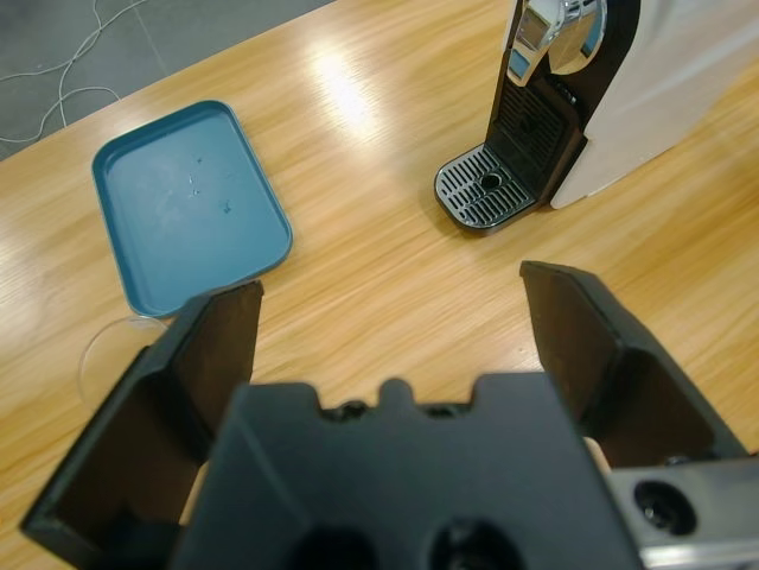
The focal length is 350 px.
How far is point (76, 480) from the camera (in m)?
0.05
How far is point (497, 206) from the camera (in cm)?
33.3
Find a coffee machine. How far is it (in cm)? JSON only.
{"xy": [607, 82], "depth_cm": 21.2}
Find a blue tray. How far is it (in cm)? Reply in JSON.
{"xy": [196, 222], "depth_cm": 36.9}
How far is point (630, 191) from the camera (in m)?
0.36
